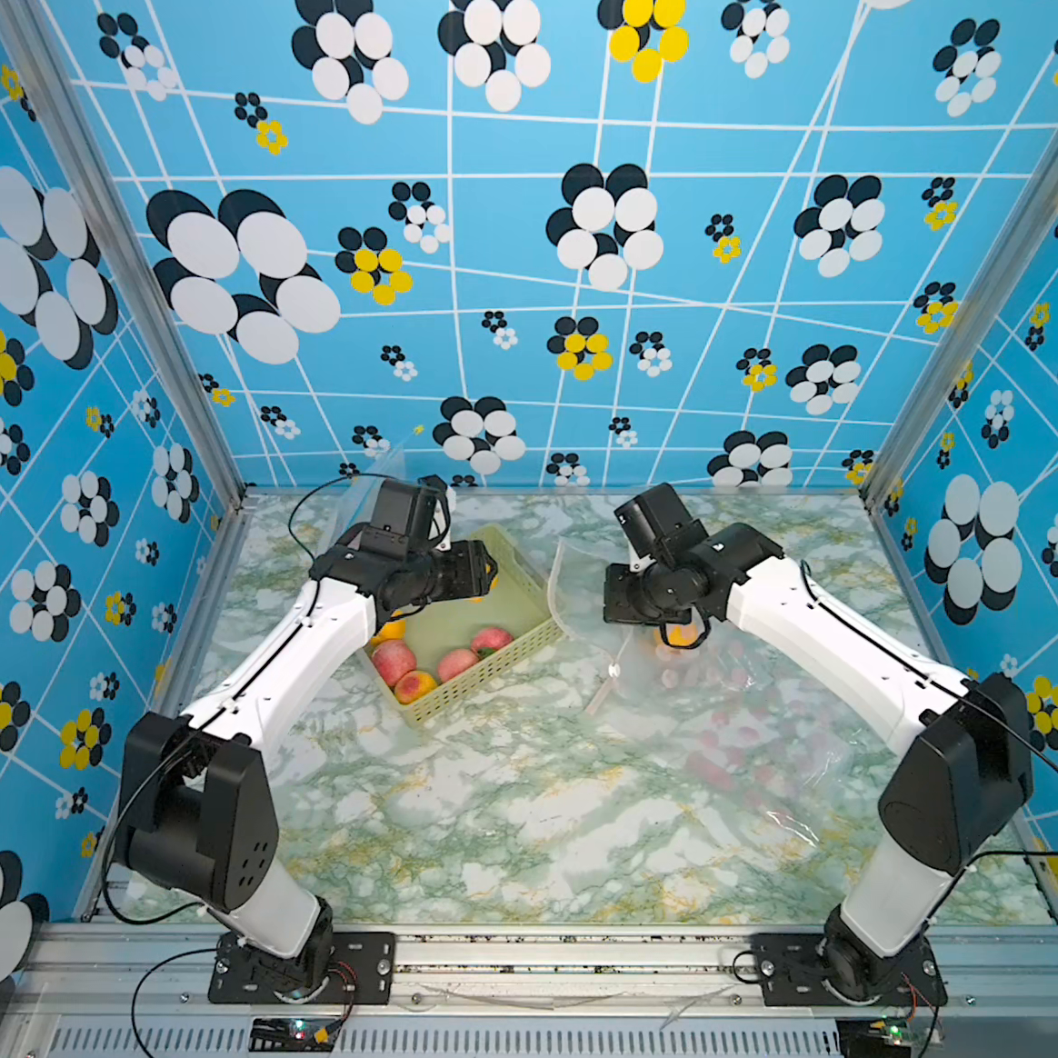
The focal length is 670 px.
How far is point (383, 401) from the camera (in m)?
1.107
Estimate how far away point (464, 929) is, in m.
0.789
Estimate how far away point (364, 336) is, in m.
1.027
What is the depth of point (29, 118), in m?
0.750
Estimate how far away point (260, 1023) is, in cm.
73.5
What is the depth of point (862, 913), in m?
0.630
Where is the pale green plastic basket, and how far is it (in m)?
(516, 600), 1.090 m
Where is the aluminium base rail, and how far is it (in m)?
(131, 998), 0.680 m
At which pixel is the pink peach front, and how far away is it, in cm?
(459, 660), 93.7 cm
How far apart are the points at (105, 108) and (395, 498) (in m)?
0.610
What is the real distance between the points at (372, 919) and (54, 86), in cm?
101.6
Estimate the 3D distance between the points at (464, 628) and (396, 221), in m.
0.581
